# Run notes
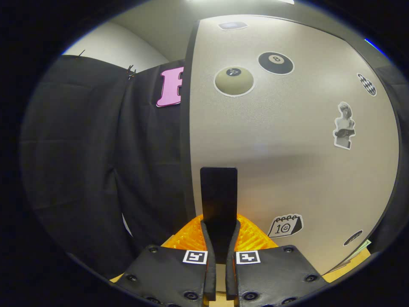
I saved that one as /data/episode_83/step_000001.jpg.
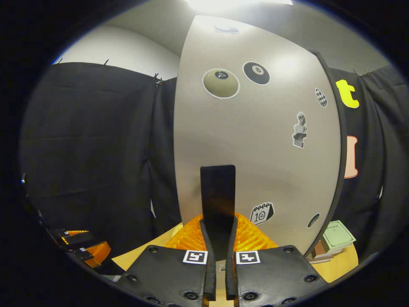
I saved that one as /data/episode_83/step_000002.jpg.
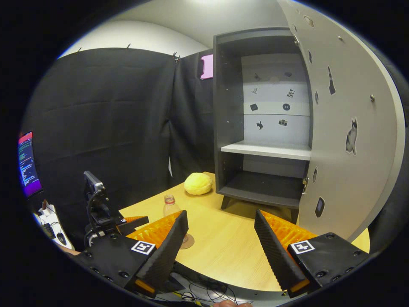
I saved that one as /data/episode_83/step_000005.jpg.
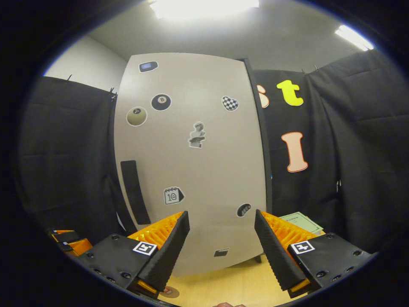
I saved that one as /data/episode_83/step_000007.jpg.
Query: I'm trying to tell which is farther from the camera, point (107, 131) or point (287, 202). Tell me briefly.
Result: Farther: point (107, 131)
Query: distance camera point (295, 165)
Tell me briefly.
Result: I'd say 70.5 cm.
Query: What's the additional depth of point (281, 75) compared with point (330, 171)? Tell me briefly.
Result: Estimated 16.8 cm.
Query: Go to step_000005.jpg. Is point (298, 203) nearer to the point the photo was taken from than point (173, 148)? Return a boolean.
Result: True
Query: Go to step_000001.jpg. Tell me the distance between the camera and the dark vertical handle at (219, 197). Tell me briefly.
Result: The depth is 10.8 cm.
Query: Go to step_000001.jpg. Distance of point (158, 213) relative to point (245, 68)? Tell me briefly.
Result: 64.9 cm
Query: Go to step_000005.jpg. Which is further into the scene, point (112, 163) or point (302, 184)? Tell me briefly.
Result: I'd go with point (112, 163).
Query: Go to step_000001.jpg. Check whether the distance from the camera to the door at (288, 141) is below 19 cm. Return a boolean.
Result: True
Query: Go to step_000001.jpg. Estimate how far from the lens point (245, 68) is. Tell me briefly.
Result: It's about 13.3 cm away.
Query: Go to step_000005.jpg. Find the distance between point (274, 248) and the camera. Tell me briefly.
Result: It's 6.5 cm away.
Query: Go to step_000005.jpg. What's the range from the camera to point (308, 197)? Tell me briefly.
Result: 27.2 cm from the camera.
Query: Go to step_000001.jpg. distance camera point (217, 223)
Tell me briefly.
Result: Looks like 10.6 cm.
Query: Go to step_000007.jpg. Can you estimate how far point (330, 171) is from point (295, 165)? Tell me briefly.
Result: I'd say 26.3 cm.
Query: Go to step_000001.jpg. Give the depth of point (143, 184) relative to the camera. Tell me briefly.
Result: The depth is 55.4 cm.
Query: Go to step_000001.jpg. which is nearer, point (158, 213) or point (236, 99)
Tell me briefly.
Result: Point (236, 99) is closer to the camera.
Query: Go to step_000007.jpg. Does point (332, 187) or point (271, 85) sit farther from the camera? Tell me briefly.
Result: That would be point (271, 85).
